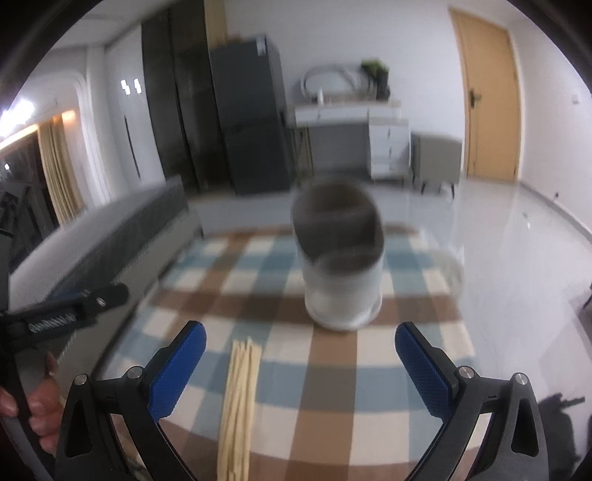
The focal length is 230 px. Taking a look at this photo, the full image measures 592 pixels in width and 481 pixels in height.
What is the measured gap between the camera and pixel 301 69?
1.60 metres

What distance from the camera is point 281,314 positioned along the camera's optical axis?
347mm

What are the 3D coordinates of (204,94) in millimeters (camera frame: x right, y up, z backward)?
(-841, 1405, -1464)

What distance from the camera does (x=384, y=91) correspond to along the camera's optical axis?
60.79 inches

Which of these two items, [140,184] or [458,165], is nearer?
[458,165]

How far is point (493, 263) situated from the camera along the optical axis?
2.716 feet

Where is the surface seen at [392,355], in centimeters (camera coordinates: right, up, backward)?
(11.7, -12.7, -26.0)

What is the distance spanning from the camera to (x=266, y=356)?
28.6 cm

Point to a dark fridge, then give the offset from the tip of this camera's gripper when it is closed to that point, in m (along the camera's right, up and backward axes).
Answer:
(251, 118), offset (-0.390, 1.111, -1.377)

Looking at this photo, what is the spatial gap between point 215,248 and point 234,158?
1.46m

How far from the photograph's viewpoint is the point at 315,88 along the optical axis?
5.552ft

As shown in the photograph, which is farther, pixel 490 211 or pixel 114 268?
pixel 490 211

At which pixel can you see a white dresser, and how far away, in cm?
[370, 125], 150.8 cm

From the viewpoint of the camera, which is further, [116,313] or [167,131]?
[167,131]

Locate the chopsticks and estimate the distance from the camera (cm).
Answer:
[236, 407], 22.1 cm

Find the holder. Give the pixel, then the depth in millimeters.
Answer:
(340, 266), 269 millimeters

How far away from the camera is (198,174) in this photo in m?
1.93

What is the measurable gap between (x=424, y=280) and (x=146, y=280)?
995 millimetres

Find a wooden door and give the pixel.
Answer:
(488, 96)

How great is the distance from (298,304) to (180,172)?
217.5cm

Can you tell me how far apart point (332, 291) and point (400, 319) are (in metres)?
0.13

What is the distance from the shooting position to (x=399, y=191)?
5.554ft
